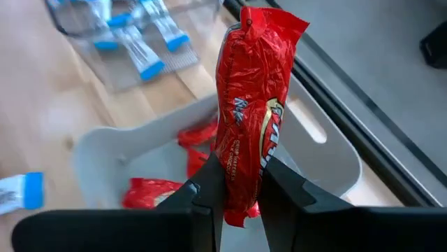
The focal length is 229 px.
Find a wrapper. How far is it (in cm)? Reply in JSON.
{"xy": [241, 199], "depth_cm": 8.4}
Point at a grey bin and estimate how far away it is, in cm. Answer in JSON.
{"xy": [328, 161], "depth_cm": 20.8}
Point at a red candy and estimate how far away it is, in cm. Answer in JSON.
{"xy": [251, 105], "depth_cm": 7.7}
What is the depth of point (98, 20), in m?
0.29
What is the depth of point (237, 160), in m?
0.08
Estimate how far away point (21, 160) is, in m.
0.22
